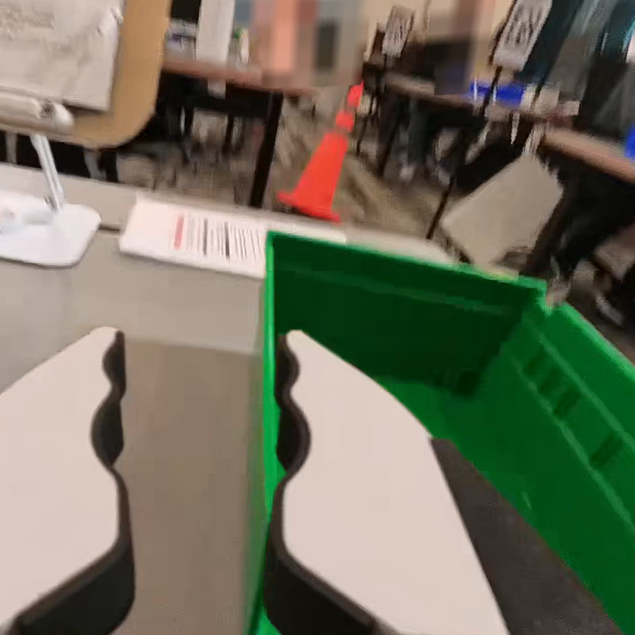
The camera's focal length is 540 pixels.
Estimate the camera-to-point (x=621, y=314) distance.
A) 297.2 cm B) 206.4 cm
A) 297.2 cm
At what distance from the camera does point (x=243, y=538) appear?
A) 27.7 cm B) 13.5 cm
A) 27.7 cm
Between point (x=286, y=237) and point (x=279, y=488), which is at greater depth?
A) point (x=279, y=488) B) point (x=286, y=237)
B) point (x=286, y=237)
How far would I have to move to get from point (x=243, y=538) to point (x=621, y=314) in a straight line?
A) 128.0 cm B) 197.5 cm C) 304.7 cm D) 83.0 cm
C) 304.7 cm
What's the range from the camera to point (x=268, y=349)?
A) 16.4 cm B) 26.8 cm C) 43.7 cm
B) 26.8 cm
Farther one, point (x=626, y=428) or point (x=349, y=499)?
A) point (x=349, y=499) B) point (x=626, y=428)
B) point (x=626, y=428)
